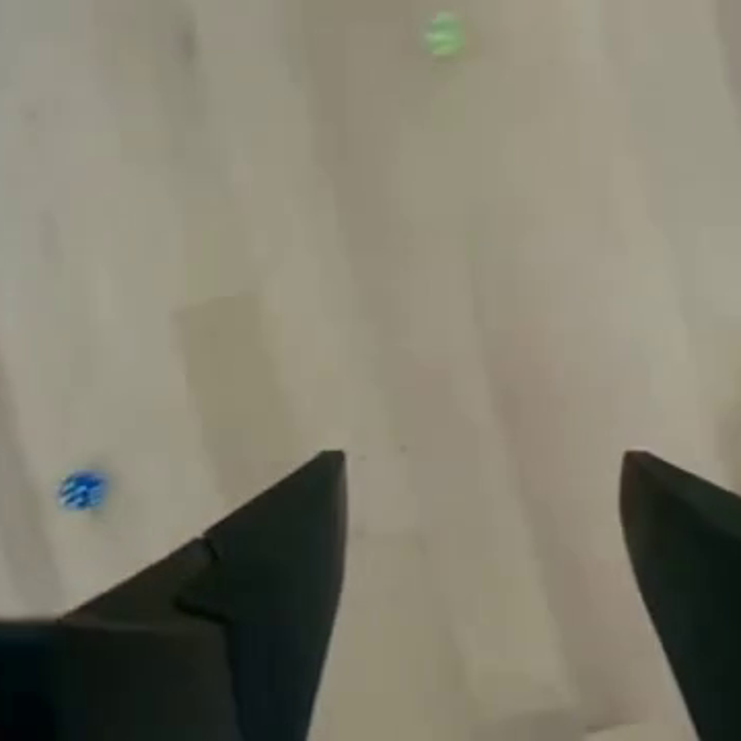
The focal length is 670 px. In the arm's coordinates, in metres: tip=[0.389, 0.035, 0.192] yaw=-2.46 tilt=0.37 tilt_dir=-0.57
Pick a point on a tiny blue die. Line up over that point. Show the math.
Tiny blue die: at (79, 490)
Spot straight below the gripper: (505, 409)
Offset right in the image ≈ -0.214 m
Offset up in the image ≈ -0.043 m
Image right, in the arm's axes = (cos(yaw), sin(yaw)) = (cos(-2.46), sin(-2.46)) = (-0.777, -0.630)
Image up, in the arm's axes = (-sin(yaw), cos(yaw)) = (0.630, -0.777)
Move = offset right × image right + offset up × image up = -0.214 × (-0.777, -0.630) + (-0.043) × (0.630, -0.777) = (0.139, 0.168) m
New position = tip + move = (0.389, 0.035) + (0.139, 0.168) = (0.528, 0.203) m
Distance to move = √(0.139² + 0.168²) = 0.218 m
Lined up before moving (within 0.02 m)? 0.218 ≥ 0.02, so no
